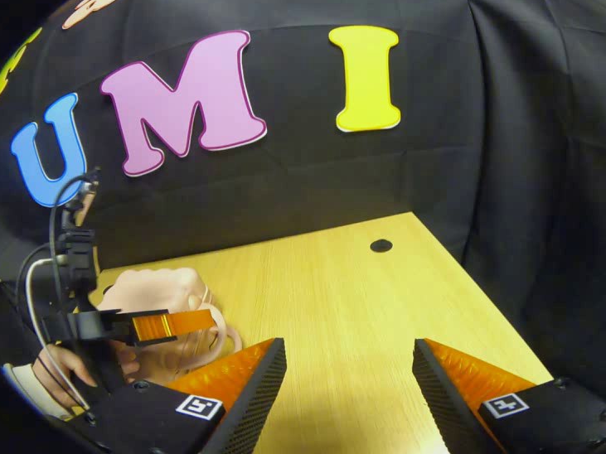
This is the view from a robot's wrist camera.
### Is point (x=361, y=275) out past 10 inches from the camera?
yes

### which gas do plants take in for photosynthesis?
carbon dioxide

### Could you estimate how far the point at (x=162, y=297) is from the camera (inches)?
~16.4 inches

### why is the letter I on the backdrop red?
It's not red, it's yellow.

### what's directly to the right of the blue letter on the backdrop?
The pink letter M is just to the right of the blue U.

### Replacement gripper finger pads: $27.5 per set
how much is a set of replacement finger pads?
$27.5 per set

### Report the depth value at point (x=329, y=81). (in inches)
~19.6 inches

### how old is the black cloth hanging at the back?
Can't tell the cloth's age from a photo.

